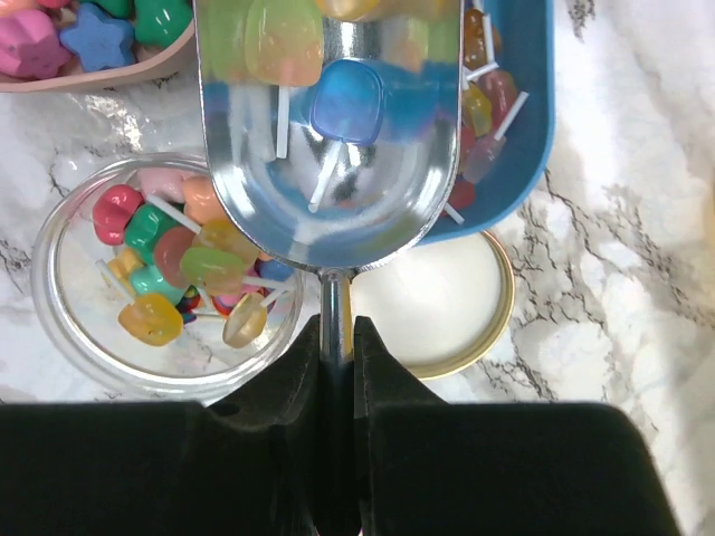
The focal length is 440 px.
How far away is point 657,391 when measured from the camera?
27.0 cm

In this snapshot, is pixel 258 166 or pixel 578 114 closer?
pixel 258 166

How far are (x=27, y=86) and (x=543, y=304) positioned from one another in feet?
0.772

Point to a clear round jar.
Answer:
(67,324)

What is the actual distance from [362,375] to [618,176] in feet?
0.617

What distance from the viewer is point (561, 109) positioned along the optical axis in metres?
0.200

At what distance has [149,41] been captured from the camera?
0.504 feet

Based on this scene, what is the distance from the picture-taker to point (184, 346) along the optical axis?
0.212 m

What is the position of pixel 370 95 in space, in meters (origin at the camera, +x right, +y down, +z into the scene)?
(0.002, -0.042, 0.104)

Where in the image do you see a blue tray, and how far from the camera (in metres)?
(513,123), 0.174 metres

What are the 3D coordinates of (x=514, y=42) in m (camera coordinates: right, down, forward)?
(0.058, -0.086, 0.164)

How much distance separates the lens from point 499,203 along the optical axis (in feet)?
0.557

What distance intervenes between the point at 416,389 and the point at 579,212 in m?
0.174

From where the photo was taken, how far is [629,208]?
223mm

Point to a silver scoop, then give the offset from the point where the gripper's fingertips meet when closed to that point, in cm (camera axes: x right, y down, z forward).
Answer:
(335, 168), offset (0.0, -4.5, -4.2)

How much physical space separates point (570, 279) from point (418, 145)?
0.160m

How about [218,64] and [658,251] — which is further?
[658,251]

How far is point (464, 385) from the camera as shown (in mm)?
245

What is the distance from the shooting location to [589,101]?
20.0 cm

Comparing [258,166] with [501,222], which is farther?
[501,222]
